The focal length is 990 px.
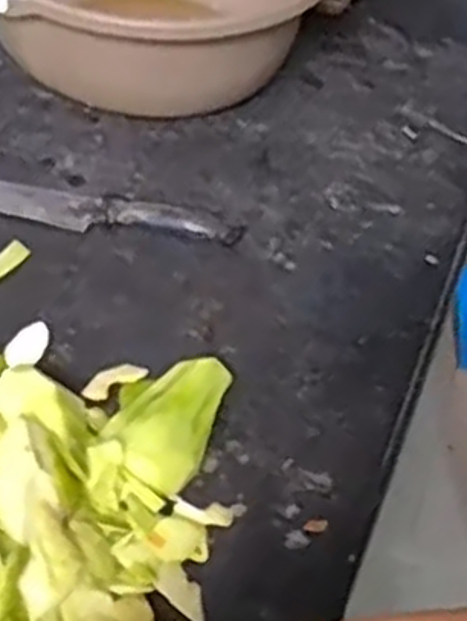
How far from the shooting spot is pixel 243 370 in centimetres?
75.7

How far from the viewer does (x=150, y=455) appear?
66.3 centimetres

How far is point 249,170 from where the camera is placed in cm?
93.3

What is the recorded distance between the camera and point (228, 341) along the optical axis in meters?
0.79

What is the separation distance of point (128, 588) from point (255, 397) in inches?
7.55

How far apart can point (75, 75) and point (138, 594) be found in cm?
52.3

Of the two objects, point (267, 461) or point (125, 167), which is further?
point (125, 167)

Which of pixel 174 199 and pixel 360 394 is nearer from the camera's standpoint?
pixel 360 394

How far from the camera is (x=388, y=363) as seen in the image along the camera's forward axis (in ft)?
2.58

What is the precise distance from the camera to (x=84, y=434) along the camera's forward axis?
673 millimetres

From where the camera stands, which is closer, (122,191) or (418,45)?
(122,191)

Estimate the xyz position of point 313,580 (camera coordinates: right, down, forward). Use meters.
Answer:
(0.053, 0.177, 0.634)

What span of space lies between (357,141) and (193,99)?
16.7 cm

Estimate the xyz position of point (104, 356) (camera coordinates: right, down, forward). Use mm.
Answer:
(-101, 36, 774)

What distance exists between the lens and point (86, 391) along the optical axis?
726mm

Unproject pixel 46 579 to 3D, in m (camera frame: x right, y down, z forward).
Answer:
(-0.112, 0.159, 0.571)

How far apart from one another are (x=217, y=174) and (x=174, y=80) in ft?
0.32

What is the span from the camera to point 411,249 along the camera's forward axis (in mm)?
884

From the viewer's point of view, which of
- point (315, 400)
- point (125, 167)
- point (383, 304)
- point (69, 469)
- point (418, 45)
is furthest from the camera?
point (418, 45)

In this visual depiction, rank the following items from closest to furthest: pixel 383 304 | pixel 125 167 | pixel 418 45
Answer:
pixel 383 304, pixel 125 167, pixel 418 45

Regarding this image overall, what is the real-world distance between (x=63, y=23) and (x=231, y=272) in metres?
0.26

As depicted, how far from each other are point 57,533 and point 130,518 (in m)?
0.06

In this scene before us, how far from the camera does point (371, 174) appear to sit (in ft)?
3.12
